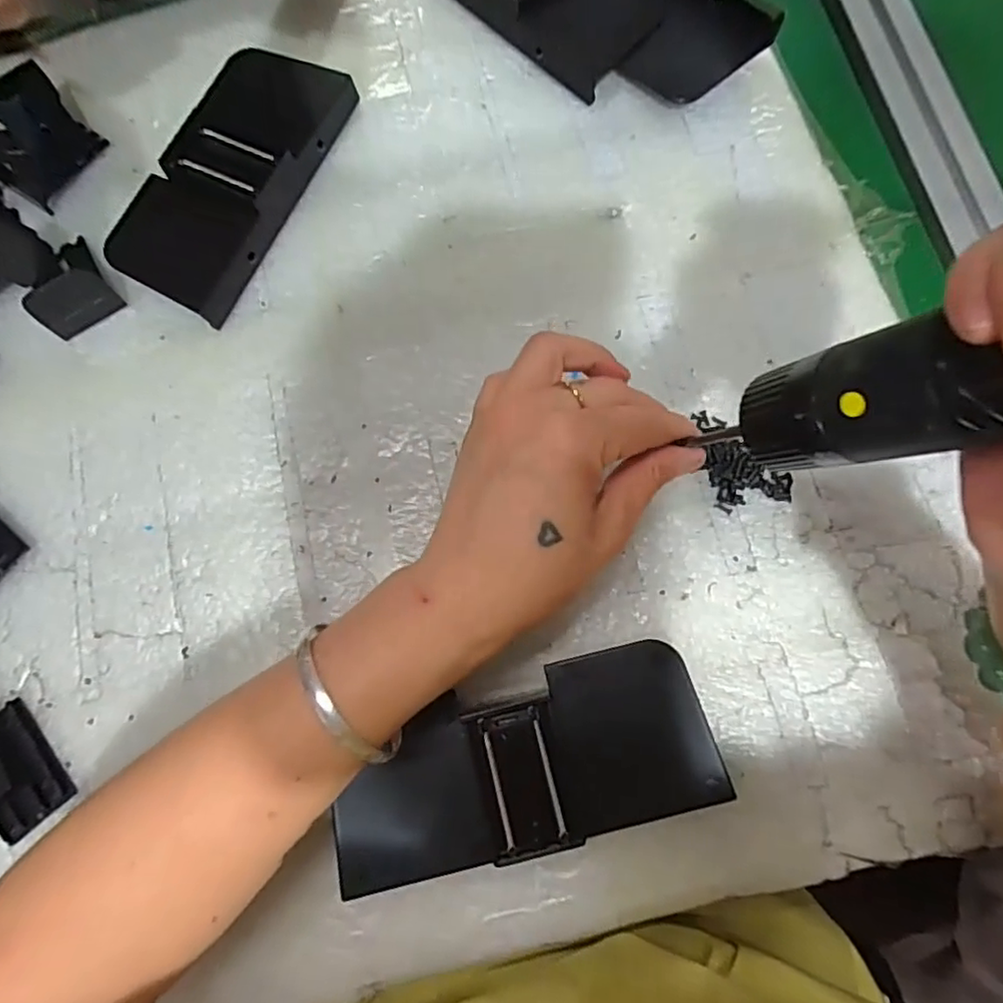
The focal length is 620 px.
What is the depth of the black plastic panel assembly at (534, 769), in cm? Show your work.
Opposite edges: (333, 822), (706, 715)
Actual span ~ 16.8 cm
Span in the image = sqrt((706 - 333)**2 + (822 - 715)**2) = 388 px
Distance = focal length * actual span / span in the image = 620 * 16.8 / 388 = 26.8 cm
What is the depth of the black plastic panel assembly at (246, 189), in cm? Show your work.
Opposite edges: (300, 61), (158, 293)
Actual span ~ 15.3 cm
Span in the image = sqrt((300 - 158)**2 + (293 - 61)**2) = 272 px
Distance = focal length * actual span / span in the image = 620 * 15.3 / 272 = 34.9 cm
